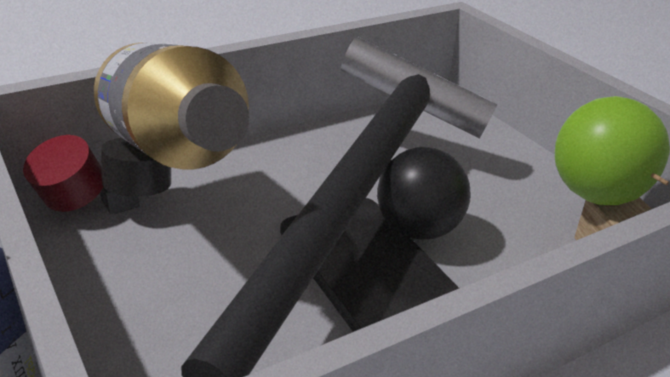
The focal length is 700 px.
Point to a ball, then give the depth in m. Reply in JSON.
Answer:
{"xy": [424, 193], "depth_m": 0.402}

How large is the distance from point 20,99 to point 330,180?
21.0 cm

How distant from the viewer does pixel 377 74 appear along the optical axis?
0.492 metres

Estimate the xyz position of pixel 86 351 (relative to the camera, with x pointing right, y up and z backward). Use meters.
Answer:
(-0.127, -0.083, -0.359)

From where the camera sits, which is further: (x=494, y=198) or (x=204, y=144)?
(x=494, y=198)

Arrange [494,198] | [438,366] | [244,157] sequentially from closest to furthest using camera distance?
[438,366] → [494,198] → [244,157]

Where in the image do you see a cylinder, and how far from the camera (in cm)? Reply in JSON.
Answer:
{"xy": [132, 170], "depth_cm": 42.3}

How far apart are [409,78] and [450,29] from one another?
0.456 feet

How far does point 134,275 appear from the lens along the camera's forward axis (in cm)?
40.8

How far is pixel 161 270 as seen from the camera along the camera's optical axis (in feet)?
1.355

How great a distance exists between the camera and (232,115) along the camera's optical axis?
32.2 cm

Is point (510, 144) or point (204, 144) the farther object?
point (510, 144)

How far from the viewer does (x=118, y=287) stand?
1.311 feet

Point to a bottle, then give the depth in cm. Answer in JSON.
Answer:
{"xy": [173, 102], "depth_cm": 32.9}

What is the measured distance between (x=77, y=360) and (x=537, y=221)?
31.3 cm

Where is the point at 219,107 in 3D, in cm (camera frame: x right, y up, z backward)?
(-5.2, 3.7, -31.9)

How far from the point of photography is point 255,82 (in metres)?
0.525

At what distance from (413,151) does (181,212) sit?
0.517 feet

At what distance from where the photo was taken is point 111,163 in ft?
1.393

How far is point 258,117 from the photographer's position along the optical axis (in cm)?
54.2
